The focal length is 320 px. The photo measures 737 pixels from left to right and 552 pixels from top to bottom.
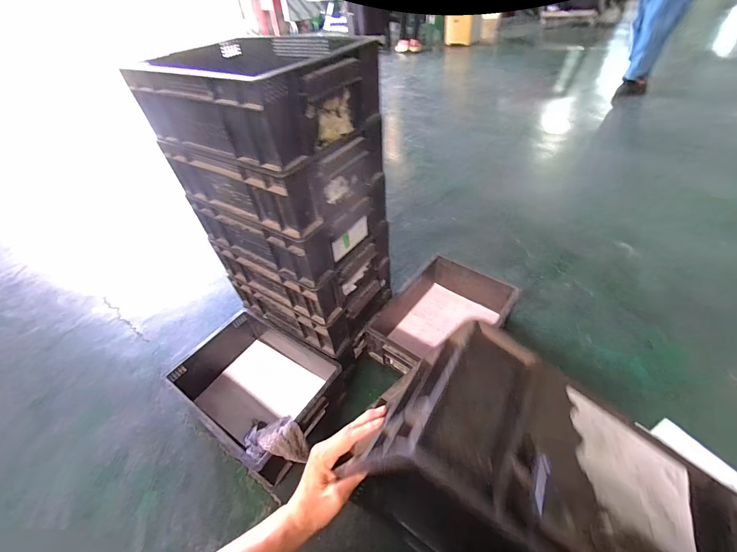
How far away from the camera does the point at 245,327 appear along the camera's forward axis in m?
0.858

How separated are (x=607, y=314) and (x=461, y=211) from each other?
0.678 m

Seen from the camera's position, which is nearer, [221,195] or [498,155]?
[221,195]

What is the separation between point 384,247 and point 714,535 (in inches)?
24.28

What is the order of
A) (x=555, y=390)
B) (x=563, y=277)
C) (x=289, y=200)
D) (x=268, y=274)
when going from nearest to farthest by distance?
(x=555, y=390), (x=289, y=200), (x=268, y=274), (x=563, y=277)

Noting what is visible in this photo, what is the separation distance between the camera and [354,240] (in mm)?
630

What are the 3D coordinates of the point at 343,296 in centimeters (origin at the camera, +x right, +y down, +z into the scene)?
(-5.2, 4.3, 67.3)

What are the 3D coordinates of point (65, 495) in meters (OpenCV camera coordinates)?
(-0.624, 0.452, 0.662)

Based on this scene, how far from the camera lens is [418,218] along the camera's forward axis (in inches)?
52.17

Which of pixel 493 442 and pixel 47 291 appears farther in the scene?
pixel 47 291

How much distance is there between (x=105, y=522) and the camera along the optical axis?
2.010ft

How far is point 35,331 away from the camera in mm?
1048

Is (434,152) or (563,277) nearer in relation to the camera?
(563,277)

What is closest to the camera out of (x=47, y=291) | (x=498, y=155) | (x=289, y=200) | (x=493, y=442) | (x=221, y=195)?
(x=493, y=442)

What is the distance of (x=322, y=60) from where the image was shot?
0.411 meters

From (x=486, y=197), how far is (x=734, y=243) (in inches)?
31.88

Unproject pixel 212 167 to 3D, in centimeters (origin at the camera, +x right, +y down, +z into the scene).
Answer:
(-25.4, -17.7, 52.2)

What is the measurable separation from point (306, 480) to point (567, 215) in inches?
51.72

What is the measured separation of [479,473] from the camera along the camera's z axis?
178mm

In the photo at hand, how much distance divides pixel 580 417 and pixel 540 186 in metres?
1.568

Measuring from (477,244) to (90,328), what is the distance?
1.332 meters

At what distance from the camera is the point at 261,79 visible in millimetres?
356

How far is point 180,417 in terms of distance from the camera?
0.760 m
